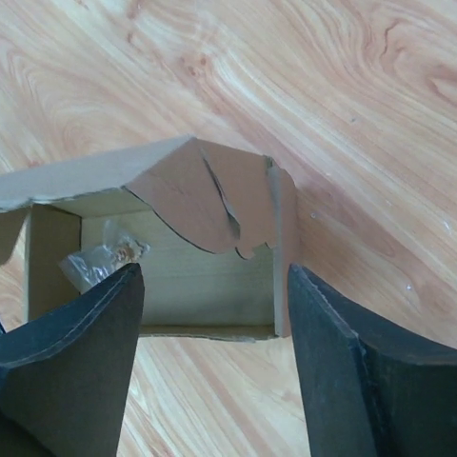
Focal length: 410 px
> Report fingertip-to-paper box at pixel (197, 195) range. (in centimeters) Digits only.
3.2
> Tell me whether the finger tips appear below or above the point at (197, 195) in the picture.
below
